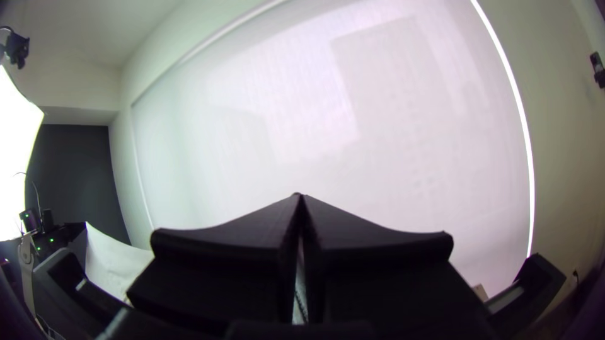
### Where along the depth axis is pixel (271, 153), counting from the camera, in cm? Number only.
73.7

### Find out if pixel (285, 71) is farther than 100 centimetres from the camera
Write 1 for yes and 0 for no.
0

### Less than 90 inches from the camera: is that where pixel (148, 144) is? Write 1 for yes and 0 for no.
1

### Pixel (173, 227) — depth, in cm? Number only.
96.0

